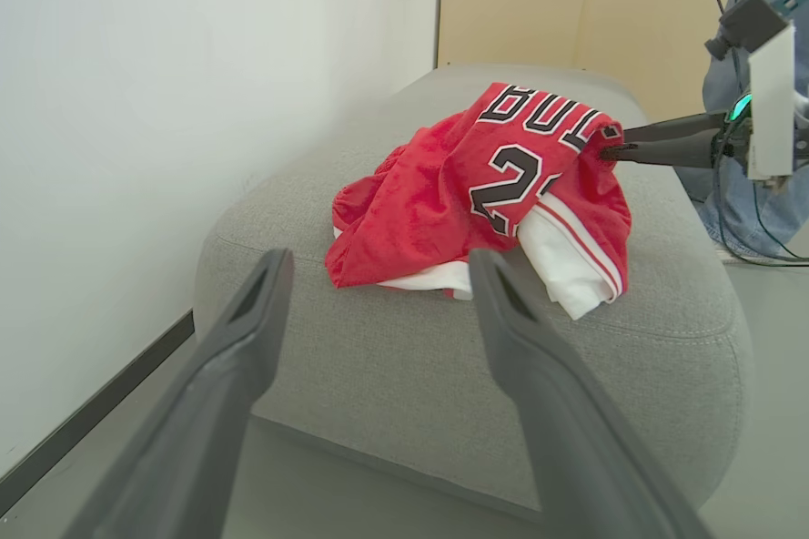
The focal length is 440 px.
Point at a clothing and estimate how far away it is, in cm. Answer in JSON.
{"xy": [497, 180], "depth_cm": 35.1}
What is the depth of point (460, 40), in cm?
204.3
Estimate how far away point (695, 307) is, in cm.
36.0
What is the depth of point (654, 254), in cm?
39.8
